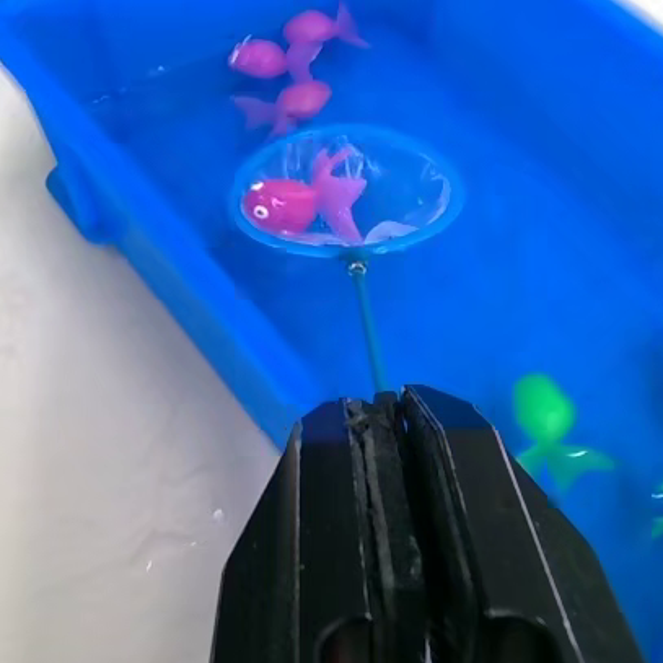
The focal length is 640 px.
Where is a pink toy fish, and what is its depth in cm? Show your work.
Position in the image: (282, 201)
Opposite edges: (250, 189), (359, 195)
Apparent span = sqrt((359 - 250)^2 + (195 - 189)^2) = 109 px
True span ≈ 3.7 cm
Depth = focal length * true span / apparent span = 640 * 3.7 / 109 = 21.7 cm
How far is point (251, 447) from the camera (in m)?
0.226
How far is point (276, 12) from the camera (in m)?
0.265
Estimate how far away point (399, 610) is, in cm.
6.0
